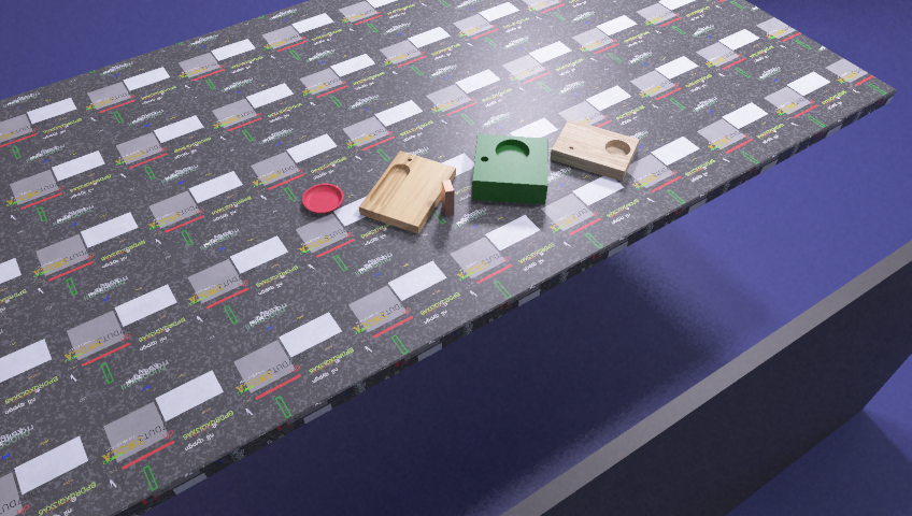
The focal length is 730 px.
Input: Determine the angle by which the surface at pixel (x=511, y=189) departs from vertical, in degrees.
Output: 0 deg
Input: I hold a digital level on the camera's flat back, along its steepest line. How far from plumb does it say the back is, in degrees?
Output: 50 deg
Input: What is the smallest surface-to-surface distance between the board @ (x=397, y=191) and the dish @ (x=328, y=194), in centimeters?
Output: 3.1cm
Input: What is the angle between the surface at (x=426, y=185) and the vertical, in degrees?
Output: 90 deg
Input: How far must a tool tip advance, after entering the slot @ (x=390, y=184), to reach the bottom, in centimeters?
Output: 0.9cm
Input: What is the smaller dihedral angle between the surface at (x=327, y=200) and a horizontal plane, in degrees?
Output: 0 deg
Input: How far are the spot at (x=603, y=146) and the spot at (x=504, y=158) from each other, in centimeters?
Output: 16.1cm
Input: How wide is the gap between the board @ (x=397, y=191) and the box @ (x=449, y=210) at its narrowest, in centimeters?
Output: 0.7cm
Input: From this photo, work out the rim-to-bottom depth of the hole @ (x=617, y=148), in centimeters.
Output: 1.4cm
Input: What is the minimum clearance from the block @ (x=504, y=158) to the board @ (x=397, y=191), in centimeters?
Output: 2.8cm
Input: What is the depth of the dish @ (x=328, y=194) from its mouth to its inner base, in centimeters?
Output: 0.7cm
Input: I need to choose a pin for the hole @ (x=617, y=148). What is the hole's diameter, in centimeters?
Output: 4.0cm
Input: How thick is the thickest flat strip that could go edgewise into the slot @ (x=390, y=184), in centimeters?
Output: 3.1cm
